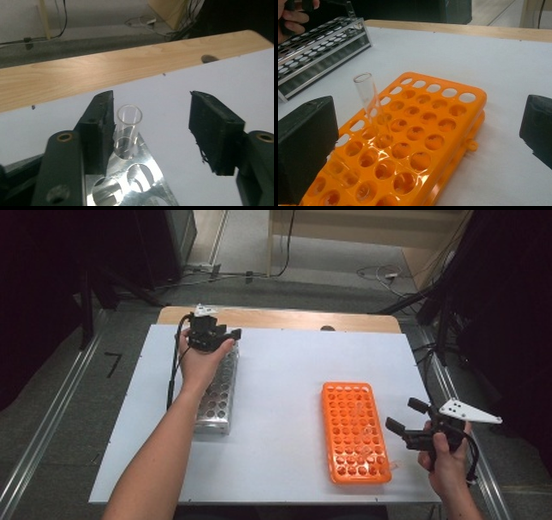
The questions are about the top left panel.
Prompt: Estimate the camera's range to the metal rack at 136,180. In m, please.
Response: 0.122 meters.

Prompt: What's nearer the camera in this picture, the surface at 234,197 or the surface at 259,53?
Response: The surface at 234,197.

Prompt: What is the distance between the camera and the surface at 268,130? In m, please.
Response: 0.279 meters.

